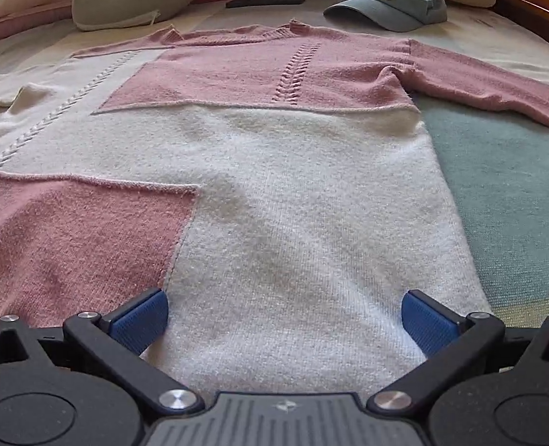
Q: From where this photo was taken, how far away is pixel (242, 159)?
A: 0.218 m
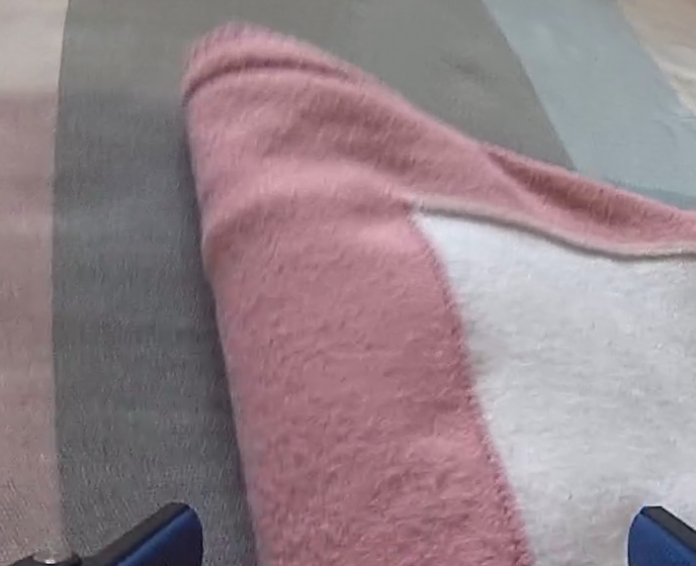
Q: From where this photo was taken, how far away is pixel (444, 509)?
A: 0.149 m
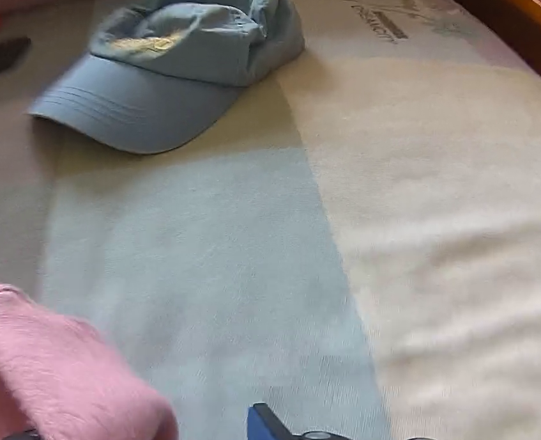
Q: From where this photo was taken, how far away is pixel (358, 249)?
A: 0.270 m
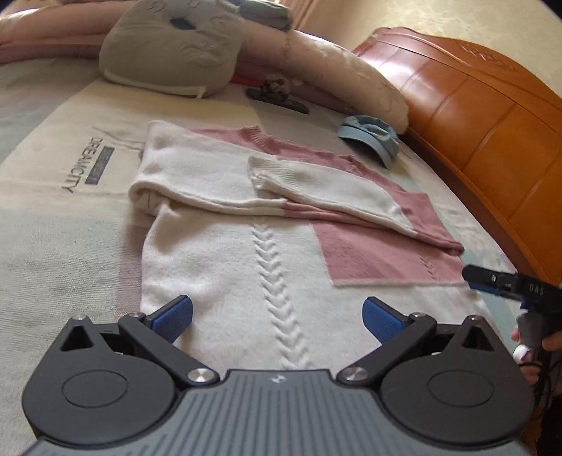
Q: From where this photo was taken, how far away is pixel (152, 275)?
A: 0.153 m
